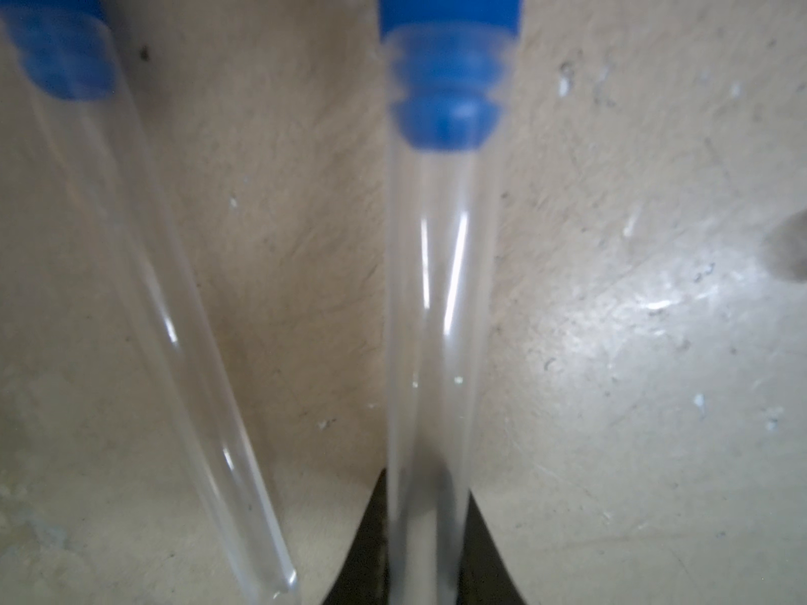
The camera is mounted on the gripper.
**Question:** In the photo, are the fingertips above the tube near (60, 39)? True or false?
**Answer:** False.

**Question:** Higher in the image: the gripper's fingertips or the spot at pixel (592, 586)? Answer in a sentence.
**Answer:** In the image, the gripper's fingertips appear higher than the spot at pixel (592, 586).

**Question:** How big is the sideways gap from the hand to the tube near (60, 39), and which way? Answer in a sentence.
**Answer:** The lateral move that lines the hand up with the tube near (60, 39) is 0.062 metres to the left.

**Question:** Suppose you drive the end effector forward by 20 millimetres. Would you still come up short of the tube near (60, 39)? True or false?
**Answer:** False.

